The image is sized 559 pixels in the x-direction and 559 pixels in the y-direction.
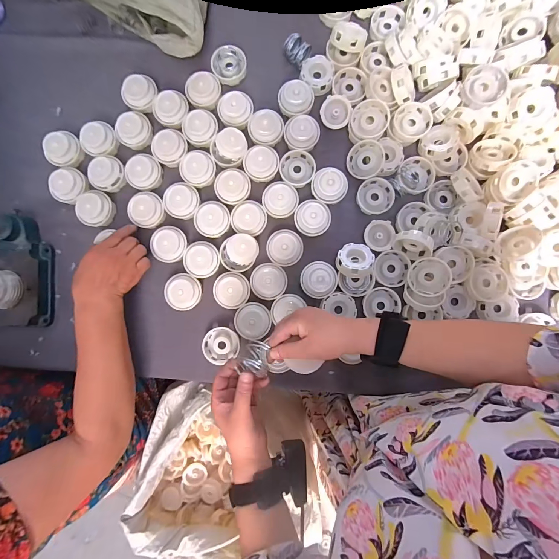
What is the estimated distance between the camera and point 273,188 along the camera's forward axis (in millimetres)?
471

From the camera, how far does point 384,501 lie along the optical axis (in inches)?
8.72

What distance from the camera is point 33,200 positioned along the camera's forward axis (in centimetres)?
51.5

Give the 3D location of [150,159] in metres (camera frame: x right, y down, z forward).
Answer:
(-0.219, -0.203, 0.485)

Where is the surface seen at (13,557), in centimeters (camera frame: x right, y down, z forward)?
(-28.3, 29.6, 30.4)

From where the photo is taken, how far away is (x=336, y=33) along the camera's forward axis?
1.541ft

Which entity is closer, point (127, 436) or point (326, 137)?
point (127, 436)

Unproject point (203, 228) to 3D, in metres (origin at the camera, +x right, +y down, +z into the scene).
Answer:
(-0.127, -0.085, 0.480)

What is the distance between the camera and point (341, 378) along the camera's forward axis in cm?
49.1

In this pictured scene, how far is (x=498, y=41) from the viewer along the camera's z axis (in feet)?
1.570

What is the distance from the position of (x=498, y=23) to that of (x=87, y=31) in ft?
2.301

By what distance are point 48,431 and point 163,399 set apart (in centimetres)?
19.0

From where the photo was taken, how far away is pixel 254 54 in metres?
0.512

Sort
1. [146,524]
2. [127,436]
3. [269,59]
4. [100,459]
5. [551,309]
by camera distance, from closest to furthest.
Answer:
[100,459]
[127,436]
[551,309]
[269,59]
[146,524]

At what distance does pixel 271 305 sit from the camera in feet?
1.583

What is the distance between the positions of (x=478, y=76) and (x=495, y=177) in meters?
0.153

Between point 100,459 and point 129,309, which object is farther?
point 129,309

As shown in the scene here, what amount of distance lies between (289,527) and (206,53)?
2.360ft

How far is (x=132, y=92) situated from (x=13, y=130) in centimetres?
24.4

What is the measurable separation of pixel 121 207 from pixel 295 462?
1.636ft

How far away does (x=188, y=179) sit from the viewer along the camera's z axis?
486 mm

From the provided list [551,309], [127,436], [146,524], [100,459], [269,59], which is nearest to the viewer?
[100,459]

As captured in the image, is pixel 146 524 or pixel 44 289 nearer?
pixel 44 289
